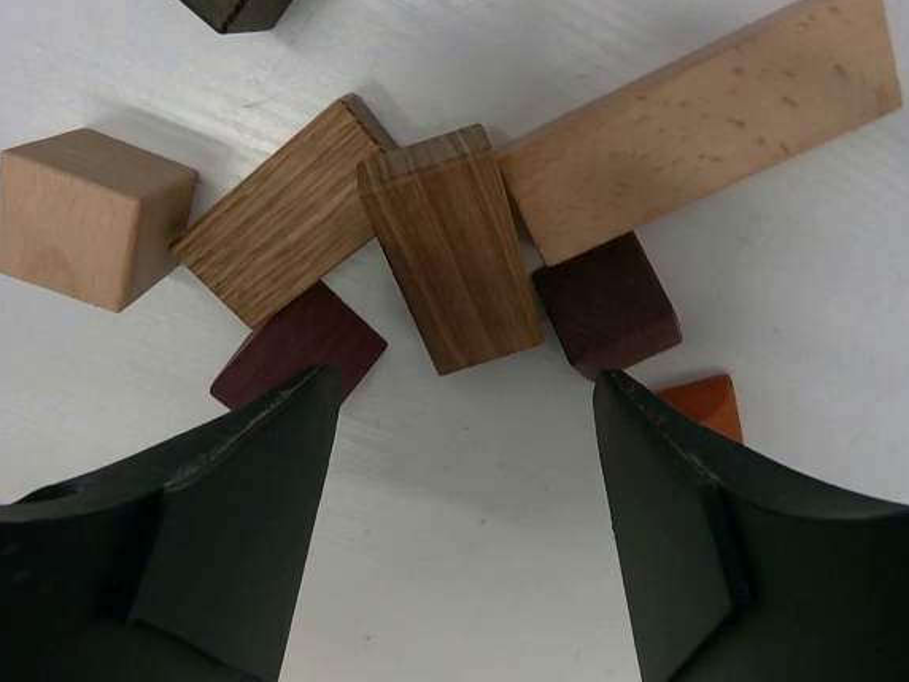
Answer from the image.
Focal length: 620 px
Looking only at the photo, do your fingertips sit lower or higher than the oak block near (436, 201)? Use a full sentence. The fingertips are lower in the photo.
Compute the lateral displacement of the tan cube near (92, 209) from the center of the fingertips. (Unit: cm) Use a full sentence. The TCP must translate sideways to align with the tan cube near (92, 209), by 8.1 cm left.
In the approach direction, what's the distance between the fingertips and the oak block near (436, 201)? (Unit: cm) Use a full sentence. Along where the gripper points, the separation between its tips and the oak block near (436, 201) is 2.1 cm.
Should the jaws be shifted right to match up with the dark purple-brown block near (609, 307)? yes
